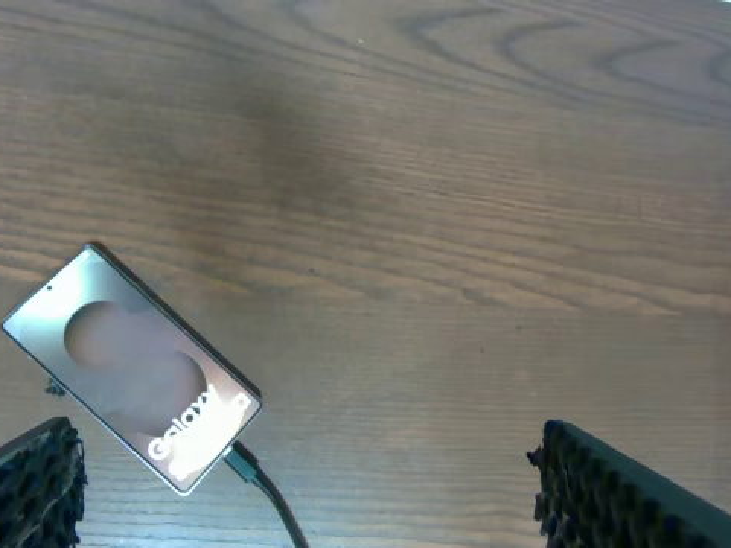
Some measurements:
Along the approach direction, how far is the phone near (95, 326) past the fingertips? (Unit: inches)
8.2 inches

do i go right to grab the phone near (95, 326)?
no

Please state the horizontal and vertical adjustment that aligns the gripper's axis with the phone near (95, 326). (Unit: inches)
6.0 inches left; 4.1 inches down

